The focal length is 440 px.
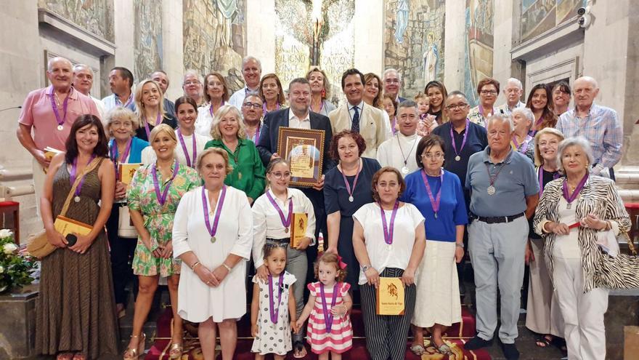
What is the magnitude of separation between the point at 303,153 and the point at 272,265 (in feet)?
4.45

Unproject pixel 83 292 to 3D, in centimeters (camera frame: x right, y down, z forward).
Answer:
(-244, 117, 452)

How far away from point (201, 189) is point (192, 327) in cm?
174

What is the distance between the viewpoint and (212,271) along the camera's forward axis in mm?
4180

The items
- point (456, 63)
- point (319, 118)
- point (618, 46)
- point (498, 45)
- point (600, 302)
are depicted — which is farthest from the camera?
point (456, 63)

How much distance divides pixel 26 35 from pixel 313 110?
5.72 meters

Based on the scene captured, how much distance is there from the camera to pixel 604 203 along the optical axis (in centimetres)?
427

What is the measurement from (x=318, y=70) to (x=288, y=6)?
17206 millimetres

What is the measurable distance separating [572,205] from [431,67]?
47.0ft

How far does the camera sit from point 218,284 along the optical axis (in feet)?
13.6

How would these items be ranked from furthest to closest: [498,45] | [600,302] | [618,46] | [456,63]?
[456,63]
[498,45]
[618,46]
[600,302]

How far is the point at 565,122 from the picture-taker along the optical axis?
19.3 feet

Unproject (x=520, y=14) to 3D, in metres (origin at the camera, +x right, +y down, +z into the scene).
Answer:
(5.64, -4.65, 12.27)

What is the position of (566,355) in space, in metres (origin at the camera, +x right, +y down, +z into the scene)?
(2.69, 1.90, 4.75)

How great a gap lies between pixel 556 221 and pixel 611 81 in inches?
205

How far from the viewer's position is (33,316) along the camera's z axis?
4820mm

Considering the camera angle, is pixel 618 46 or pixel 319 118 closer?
pixel 319 118

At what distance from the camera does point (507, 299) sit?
15.1ft

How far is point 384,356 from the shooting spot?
4.34 metres

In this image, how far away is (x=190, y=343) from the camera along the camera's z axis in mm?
4910

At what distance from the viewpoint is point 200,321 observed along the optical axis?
4184 millimetres

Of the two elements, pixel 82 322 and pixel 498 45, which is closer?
pixel 82 322

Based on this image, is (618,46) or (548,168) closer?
(548,168)
